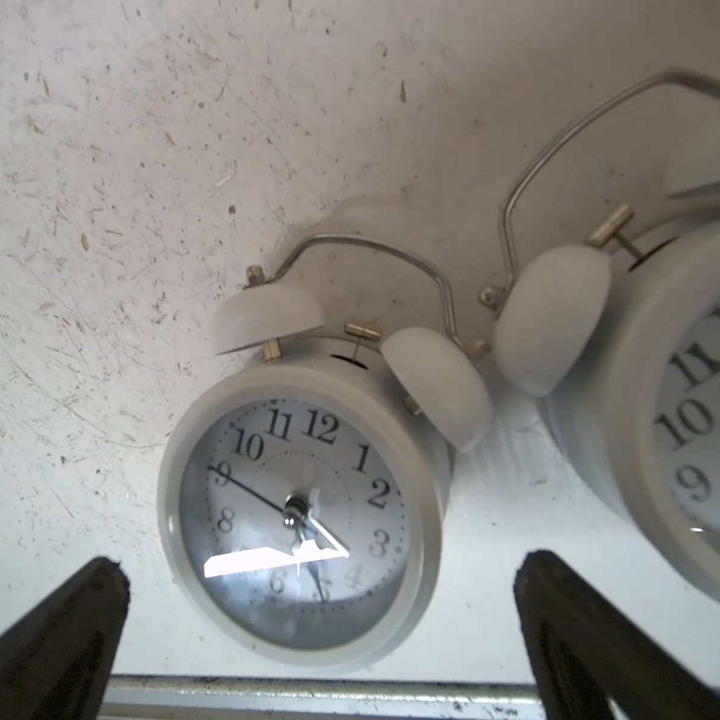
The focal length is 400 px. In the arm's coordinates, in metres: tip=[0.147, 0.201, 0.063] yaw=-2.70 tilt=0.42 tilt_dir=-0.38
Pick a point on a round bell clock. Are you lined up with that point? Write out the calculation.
Round bell clock: at (302, 501)
Spot straight below the gripper: (339, 526)
Gap right in the picture ≈ -0.012 m
Gap up in the picture ≈ 0.006 m
Picture right, in the arm's axes = (cos(yaw), sin(yaw)) = (cos(-2.70), sin(-2.70)) = (-0.904, -0.427)
Picture up, in the arm's axes = (-sin(yaw), cos(yaw)) = (0.427, -0.904)
Move = gap right · picture right + gap up · picture up = -0.012 · (-0.904, -0.427) + 0.006 · (0.427, -0.904) = (0.013, 0.000) m
Goal = tip + move = (0.147, 0.201) + (0.013, 0.000) = (0.160, 0.201) m
Distance to move = √(0.013² + 0.000²) = 0.013 m
Lined up (within 0.02 m)? 0.013 < 0.02, so yes
